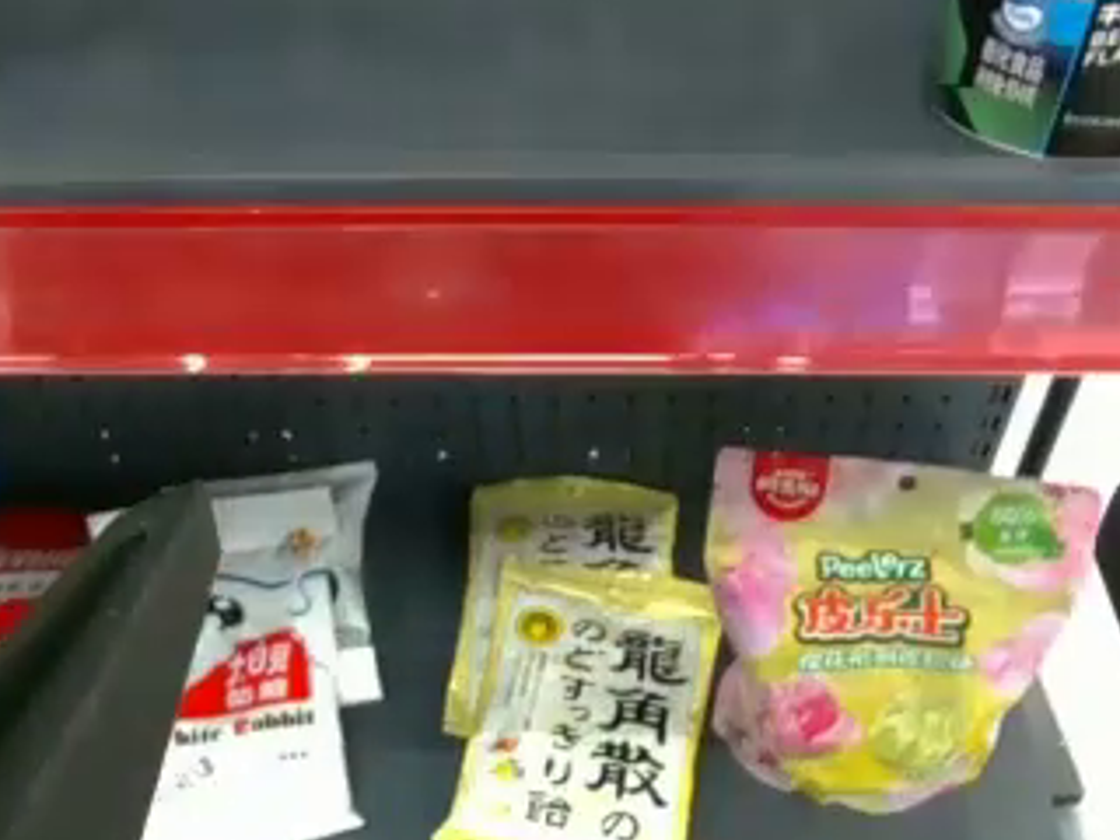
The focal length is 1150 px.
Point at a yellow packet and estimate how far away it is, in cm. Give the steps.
Pixel: (586, 691)
Endpoints: (489, 697), (699, 735)
Size in pixels = √((699 − 489)² + (735 − 697)²) = 213 px
True size ≈ 11.7 cm
Depth = focal length × true size / size in pixels = 1150 × 11.7 / 213 = 63.2 cm
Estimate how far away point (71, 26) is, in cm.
32.4
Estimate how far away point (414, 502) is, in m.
0.755
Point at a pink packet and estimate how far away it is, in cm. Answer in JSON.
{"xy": [890, 617], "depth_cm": 54.6}
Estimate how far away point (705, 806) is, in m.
0.623
